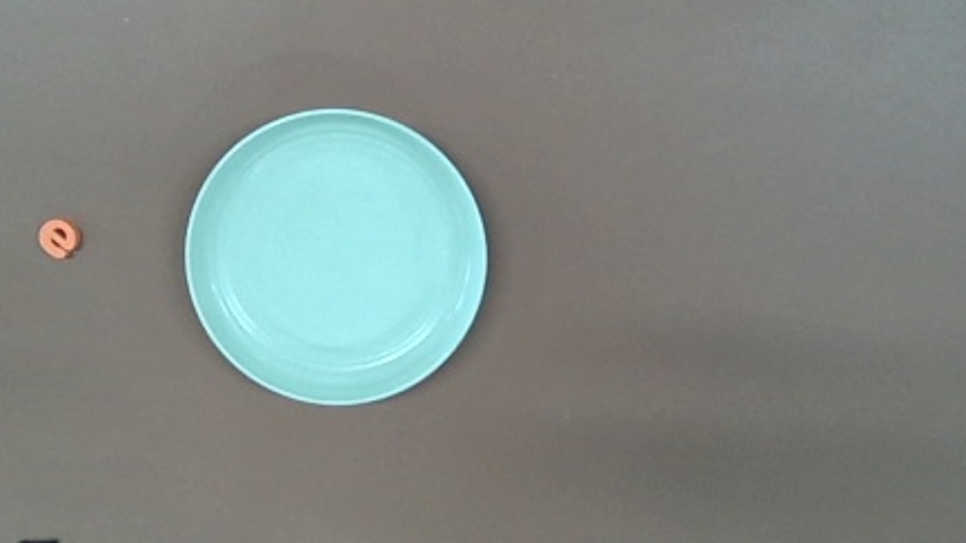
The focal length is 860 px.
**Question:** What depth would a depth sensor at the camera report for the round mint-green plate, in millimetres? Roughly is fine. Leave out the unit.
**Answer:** 588

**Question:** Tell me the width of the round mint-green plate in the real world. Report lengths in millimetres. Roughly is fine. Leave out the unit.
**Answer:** 199

